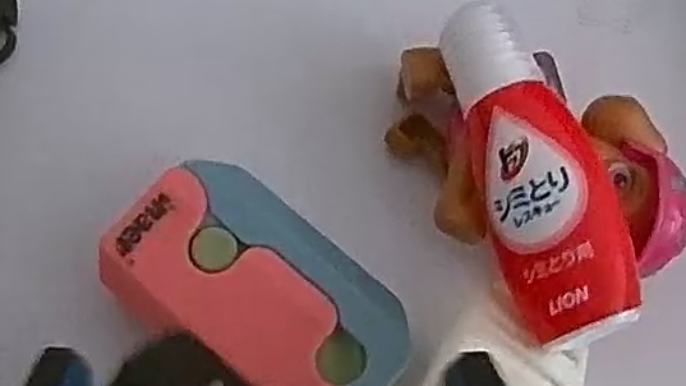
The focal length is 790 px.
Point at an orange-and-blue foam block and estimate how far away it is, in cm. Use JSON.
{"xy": [212, 258], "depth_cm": 17.4}
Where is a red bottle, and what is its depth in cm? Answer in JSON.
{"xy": [552, 212], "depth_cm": 14.4}
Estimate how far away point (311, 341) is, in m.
0.167
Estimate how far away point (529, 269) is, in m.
0.146
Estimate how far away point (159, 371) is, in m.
0.161
